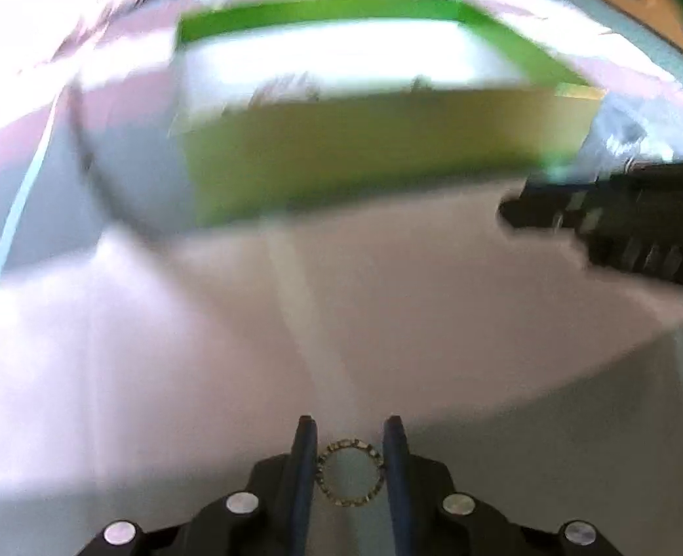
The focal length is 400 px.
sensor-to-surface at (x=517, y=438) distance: 15 cm
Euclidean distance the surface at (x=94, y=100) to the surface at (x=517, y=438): 45 cm
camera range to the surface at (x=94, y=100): 33 cm
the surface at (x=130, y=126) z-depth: 29 cm
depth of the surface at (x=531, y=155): 27 cm
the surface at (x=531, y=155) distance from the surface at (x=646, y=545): 26 cm
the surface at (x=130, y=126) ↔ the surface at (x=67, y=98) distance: 15 cm
